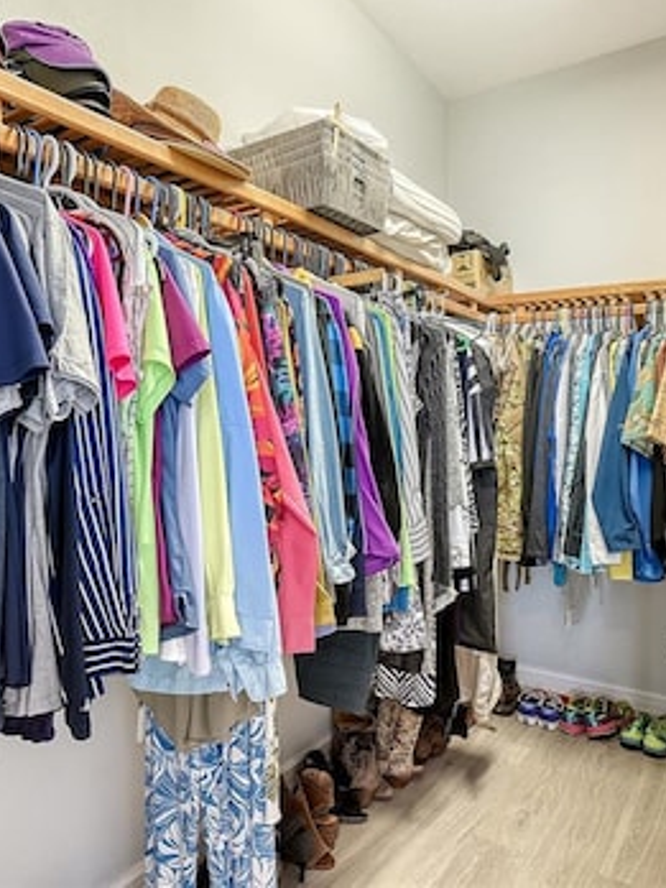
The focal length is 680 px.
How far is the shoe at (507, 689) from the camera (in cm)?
297.7
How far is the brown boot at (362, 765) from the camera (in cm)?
218.0
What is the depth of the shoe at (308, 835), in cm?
182.2
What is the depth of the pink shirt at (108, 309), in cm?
92.8
